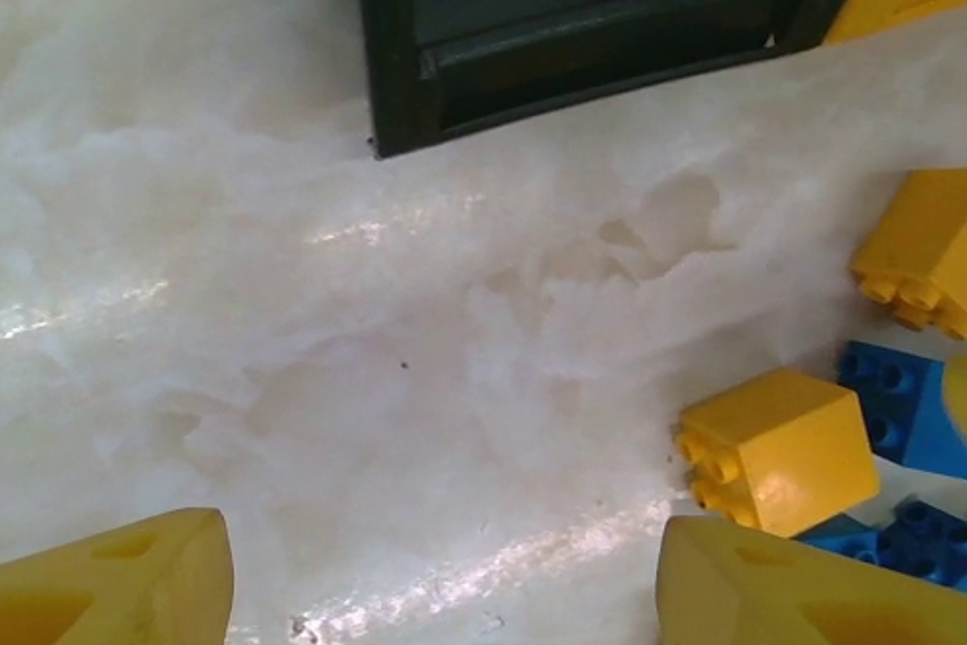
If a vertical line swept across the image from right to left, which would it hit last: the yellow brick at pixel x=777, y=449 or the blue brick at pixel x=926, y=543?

the yellow brick

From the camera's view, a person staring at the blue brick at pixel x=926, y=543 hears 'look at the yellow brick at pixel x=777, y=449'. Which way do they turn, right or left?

left

